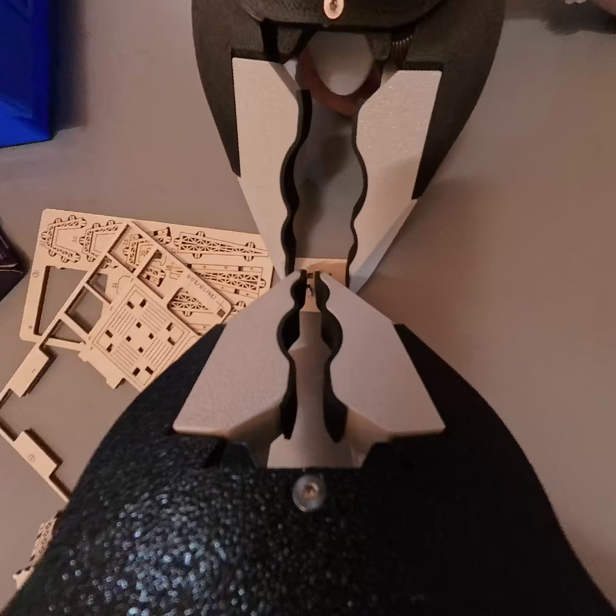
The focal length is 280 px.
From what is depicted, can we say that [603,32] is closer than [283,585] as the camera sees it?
No

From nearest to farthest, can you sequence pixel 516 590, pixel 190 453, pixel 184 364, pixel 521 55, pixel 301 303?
1. pixel 516 590
2. pixel 190 453
3. pixel 184 364
4. pixel 301 303
5. pixel 521 55

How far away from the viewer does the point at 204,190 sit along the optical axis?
17.7 cm

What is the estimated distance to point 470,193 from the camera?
154 millimetres

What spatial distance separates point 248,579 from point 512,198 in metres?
0.192

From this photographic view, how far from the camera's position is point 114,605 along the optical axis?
40 millimetres

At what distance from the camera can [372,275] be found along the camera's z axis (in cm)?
16.1

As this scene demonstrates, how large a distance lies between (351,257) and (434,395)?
0.082 meters

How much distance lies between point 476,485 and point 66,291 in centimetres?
24.2

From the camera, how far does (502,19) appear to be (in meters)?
0.074

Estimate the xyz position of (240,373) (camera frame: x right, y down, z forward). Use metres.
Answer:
(-0.019, 0.018, 0.079)

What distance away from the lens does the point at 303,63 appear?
11.8cm

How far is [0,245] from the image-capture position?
7.43 inches

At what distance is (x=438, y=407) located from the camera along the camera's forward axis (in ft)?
0.228

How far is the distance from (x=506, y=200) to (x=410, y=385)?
13.8 centimetres

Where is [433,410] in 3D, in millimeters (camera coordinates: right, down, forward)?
(31, 25, 69)

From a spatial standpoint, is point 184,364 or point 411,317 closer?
point 184,364

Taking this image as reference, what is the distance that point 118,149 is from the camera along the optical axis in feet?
0.613

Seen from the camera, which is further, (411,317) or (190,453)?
(411,317)

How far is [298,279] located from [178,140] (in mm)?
138

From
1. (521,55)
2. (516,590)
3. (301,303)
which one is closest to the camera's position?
(516,590)

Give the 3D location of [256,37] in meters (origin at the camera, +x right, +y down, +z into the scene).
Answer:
(-0.017, -0.090, 0.090)

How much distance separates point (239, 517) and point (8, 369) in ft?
0.793
